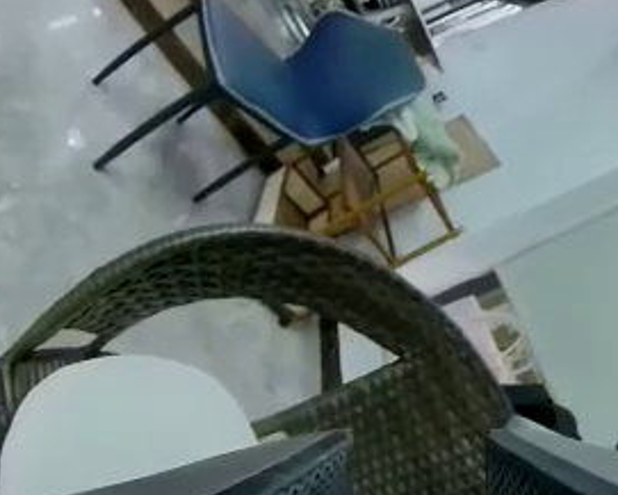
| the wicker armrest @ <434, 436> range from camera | 0.34 m. |
